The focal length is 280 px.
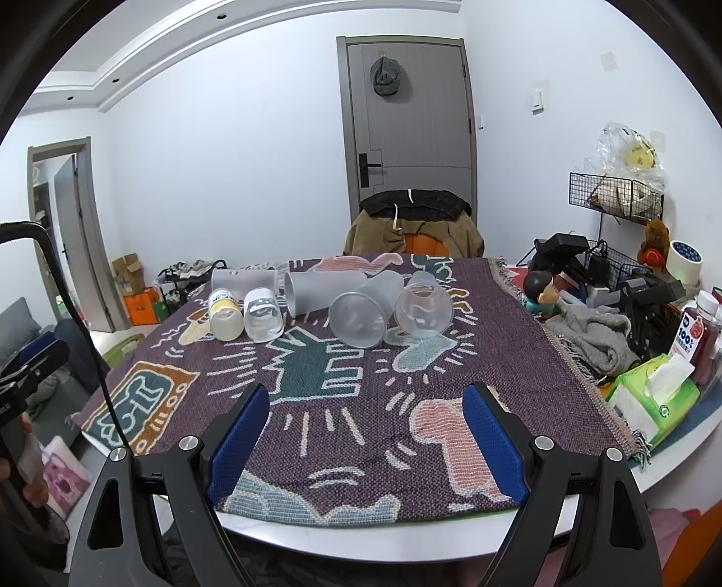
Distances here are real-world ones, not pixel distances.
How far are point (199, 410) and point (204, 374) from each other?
0.257ft

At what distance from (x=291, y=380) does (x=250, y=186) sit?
187.4cm

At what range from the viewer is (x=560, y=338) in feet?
1.15

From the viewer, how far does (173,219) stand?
1.85 metres

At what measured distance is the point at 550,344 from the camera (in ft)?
1.14

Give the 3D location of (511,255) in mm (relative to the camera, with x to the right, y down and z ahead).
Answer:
(790, -298, 1340)

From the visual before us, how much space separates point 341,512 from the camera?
0.627 feet

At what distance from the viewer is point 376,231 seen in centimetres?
121.3

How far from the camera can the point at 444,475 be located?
0.713ft

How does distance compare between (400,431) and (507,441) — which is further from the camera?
(400,431)

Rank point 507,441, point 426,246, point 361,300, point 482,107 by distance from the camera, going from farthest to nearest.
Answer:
point 482,107 > point 426,246 > point 361,300 > point 507,441

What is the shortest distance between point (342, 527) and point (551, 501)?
20.5 cm

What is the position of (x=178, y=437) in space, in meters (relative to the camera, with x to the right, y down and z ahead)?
(-0.228, 0.155, 0.258)

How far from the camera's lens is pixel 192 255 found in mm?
2013

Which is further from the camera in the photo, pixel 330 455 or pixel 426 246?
pixel 426 246

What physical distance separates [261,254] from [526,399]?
2069 mm

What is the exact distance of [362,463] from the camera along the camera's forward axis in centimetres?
23.9
